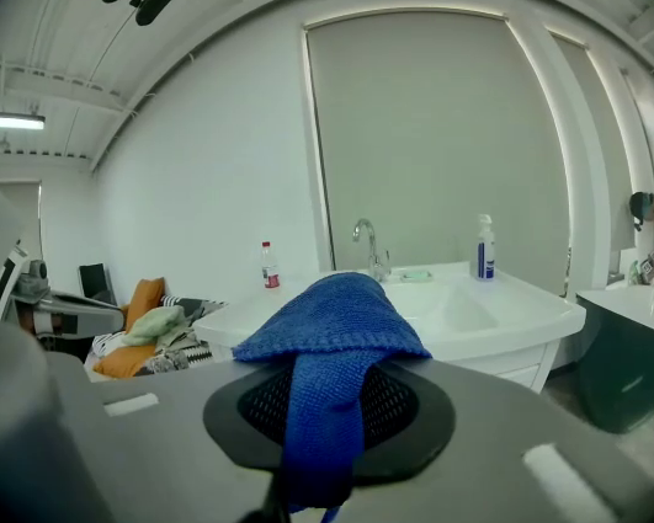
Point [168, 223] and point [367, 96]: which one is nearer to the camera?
Looks like point [367, 96].

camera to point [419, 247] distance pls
Roughly 88.7 cm from the viewpoint.

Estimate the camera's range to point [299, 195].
Estimated at 82.9 cm.

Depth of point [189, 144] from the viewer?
Around 98.2 cm.

